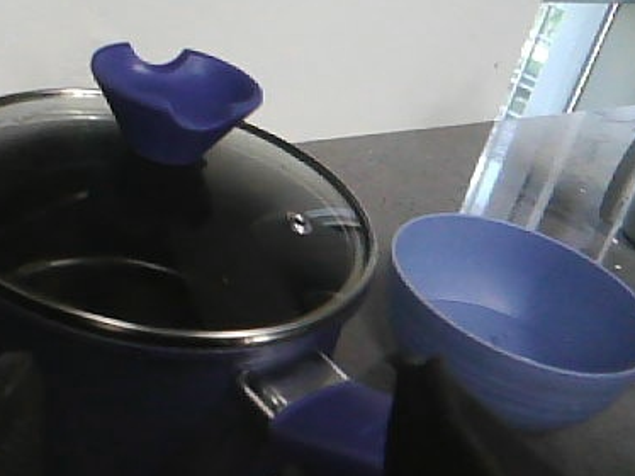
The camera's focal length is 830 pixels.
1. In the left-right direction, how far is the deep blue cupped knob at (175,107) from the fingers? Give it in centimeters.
left: 1.3 cm
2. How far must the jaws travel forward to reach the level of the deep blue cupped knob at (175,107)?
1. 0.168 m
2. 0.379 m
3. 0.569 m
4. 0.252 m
1. 0.168 m
